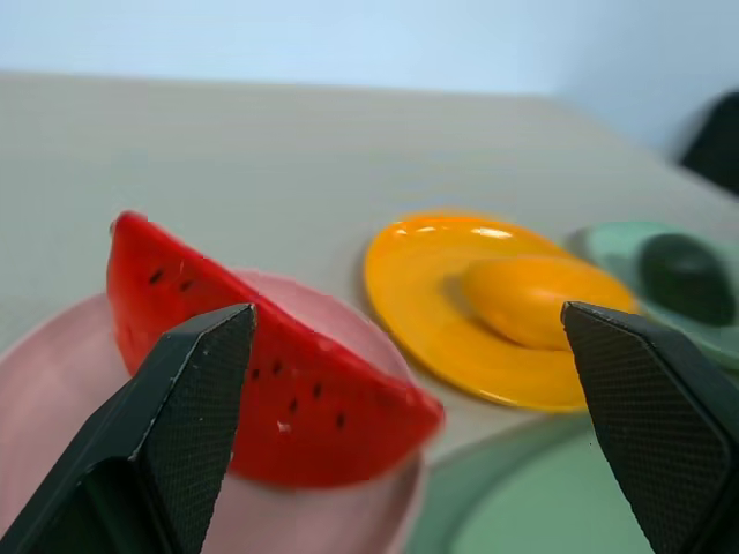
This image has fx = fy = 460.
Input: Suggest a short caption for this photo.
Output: Gripper over colourful fruit plates
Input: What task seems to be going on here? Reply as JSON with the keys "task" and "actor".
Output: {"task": "picking up or placing toy-like fruit on coloured plates", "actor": "two-fingered gripper"}
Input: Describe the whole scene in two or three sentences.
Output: A pale tabletop holds several colourful plates, with a red watermelon slice on a pink plate, a yellow-orange fruit-like object on an orange plate and a dark green item on a green plate. Two dark gripper fingers reach in from the bottom, with the watermelon slice close to the left one. The background is a plain, light, blurry surface.
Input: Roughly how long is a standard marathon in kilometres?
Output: About 42 kilometres
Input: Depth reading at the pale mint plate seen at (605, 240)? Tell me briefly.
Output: The z-distance from the camera to the pale mint plate seen at (605, 240) is 16.4 in.
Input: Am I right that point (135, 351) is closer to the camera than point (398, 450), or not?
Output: No.
